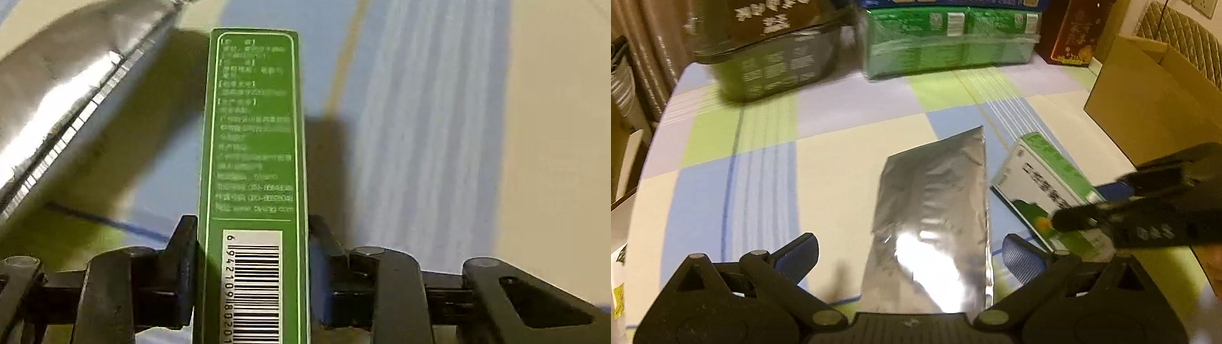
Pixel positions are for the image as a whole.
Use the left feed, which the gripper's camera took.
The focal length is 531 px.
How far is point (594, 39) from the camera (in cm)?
21.6
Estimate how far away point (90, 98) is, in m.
0.191
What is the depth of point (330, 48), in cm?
24.4
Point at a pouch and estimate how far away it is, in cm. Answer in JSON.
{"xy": [69, 115], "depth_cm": 18.8}
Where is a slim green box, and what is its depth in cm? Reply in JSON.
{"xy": [255, 149], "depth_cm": 12.8}
